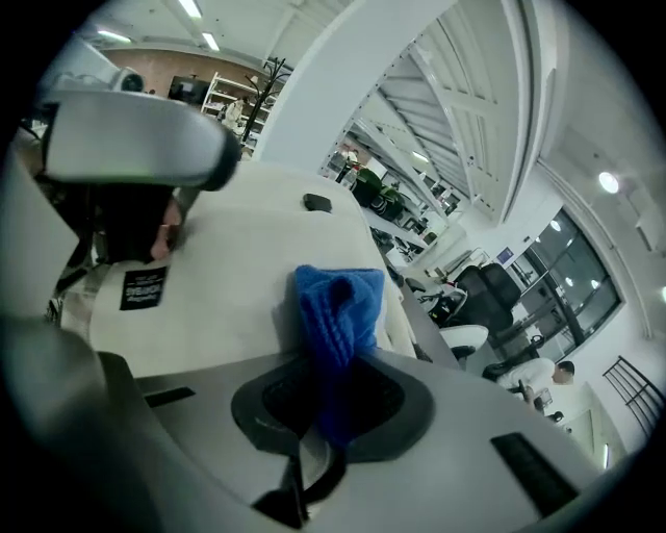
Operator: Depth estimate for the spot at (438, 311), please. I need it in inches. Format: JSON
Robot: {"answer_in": 35.6}
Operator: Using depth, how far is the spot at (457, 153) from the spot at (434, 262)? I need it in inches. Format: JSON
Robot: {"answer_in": 172.7}
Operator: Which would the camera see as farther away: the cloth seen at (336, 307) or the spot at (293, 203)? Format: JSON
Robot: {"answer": "spot at (293, 203)"}
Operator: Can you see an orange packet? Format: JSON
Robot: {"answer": false}
